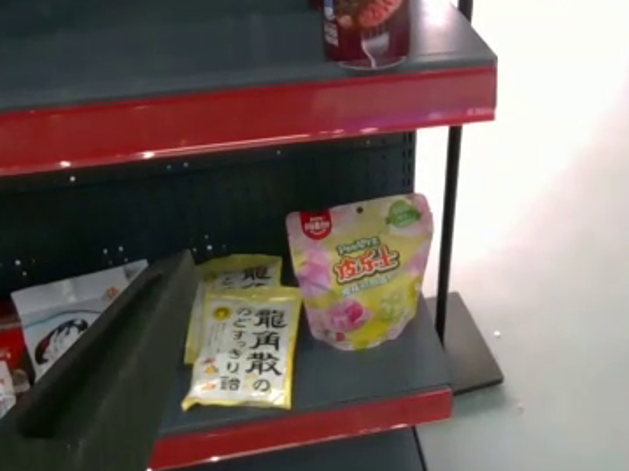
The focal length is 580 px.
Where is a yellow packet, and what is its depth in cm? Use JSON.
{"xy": [244, 359], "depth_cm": 73.1}
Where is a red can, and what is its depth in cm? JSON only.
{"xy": [365, 4], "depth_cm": 37.4}
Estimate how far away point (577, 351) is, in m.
1.442
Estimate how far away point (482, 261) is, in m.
1.673
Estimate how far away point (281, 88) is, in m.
0.393
